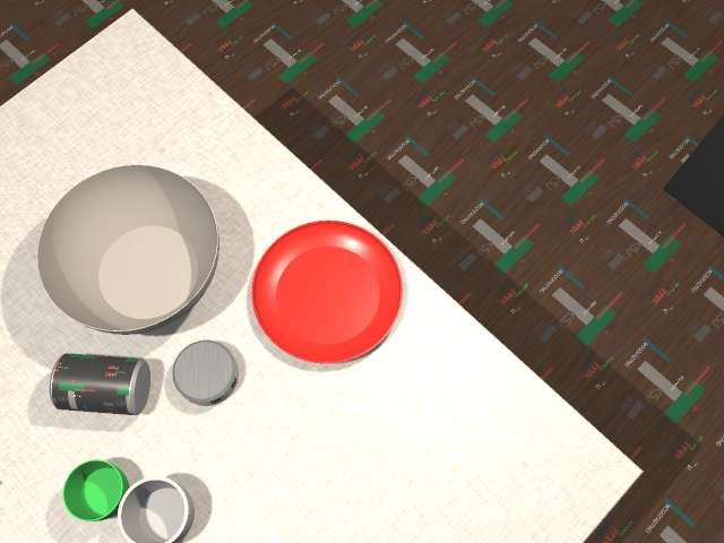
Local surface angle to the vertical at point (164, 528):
90 deg
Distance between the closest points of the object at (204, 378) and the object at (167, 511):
10.3 cm
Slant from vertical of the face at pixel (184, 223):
37 deg
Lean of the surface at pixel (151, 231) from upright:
88 deg
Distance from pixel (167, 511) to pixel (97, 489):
9.7 cm
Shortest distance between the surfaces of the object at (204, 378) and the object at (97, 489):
11.9 cm
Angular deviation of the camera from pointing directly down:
20 deg
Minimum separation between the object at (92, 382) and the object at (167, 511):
8.7 cm
